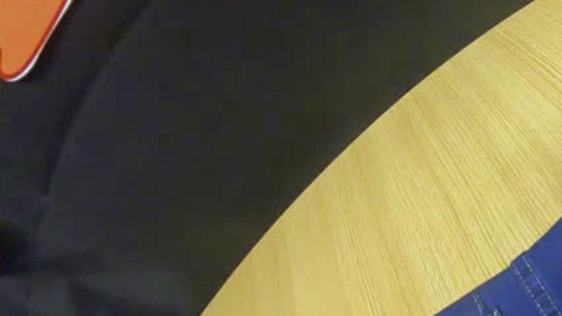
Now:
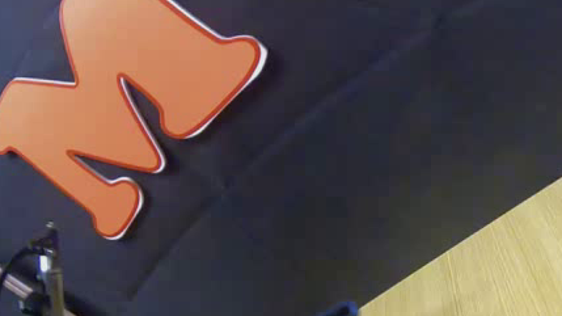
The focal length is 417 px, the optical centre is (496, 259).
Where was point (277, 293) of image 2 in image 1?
[261, 111]
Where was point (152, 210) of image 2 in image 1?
[83, 5]
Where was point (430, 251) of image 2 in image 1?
[476, 26]
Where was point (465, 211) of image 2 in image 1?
out of view
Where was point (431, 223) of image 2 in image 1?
out of view
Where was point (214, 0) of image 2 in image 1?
out of view
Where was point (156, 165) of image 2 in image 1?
out of view
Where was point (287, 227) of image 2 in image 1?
out of view
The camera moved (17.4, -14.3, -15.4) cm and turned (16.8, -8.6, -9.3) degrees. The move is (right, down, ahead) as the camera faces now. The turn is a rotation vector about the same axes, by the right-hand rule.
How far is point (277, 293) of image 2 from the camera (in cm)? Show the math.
In image 1: (261, 111)
Lens distortion: too large to triangulate
Depth ≈ 56.2 cm
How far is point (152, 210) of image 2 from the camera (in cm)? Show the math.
In image 1: (83, 5)
Lens distortion: too large to triangulate
Depth ≈ 37.9 cm
